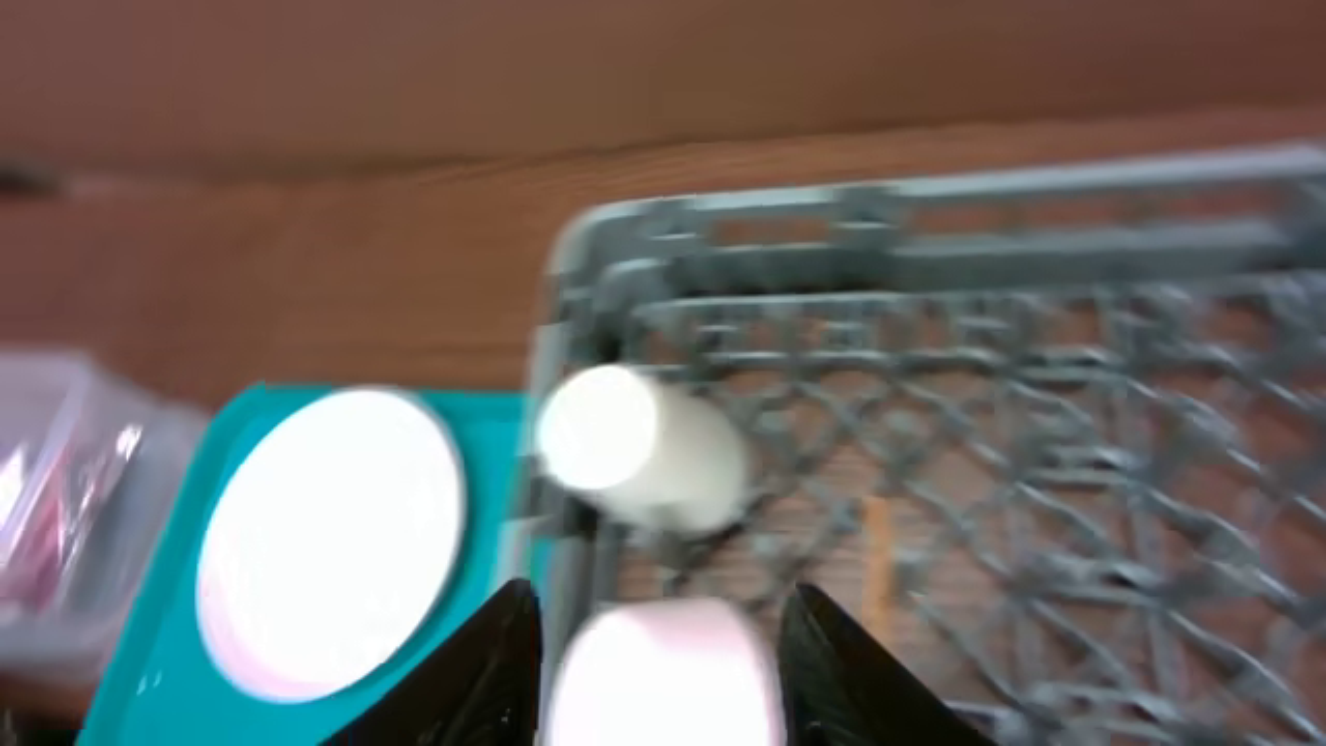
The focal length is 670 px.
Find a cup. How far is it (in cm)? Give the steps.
Location: (643, 446)
Endpoints: (615, 518), (675, 389)
Span in pixels = sqrt((675 - 615)^2 + (518 - 389)^2) = 142 px
True span: about 6.3 cm
Distance from the camera = focal length * true span / span in pixels = 670 * 6.3 / 142 = 29.7 cm
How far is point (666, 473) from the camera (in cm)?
28.5
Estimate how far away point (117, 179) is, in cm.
68.0
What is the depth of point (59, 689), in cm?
45.4
